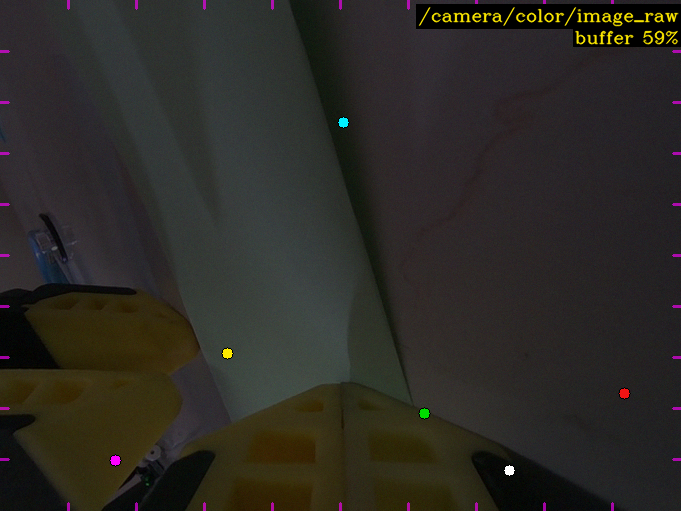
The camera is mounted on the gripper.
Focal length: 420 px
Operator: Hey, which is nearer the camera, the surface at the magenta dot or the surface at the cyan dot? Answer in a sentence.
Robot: In the depth comparison of the surface at the magenta dot and the surface at the cyan dot, the closer one is the surface at the cyan dot.
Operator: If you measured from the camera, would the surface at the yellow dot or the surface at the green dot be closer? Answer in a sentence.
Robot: Comparing how far the surface at the yellow dot and the surface at the green dot are from the camera, the nearer is the surface at the green dot.
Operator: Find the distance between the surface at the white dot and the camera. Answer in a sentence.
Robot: The surface at the white dot has a depth from the camera of 59 mm.
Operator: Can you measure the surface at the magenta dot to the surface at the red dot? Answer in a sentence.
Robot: Going straight from the surface at the magenta dot to the surface at the red dot covers 128 mm.
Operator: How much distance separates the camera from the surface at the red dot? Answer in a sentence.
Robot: The camera sees the surface at the red dot at a depth of 47 mm.
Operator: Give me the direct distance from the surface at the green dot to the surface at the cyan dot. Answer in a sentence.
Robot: A straight line from the surface at the green dot to the surface at the cyan dot would be 52 mm long.
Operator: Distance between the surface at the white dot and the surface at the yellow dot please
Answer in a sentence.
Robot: distance from the surface at the white dot to the surface at the yellow dot is roughly 96 mm
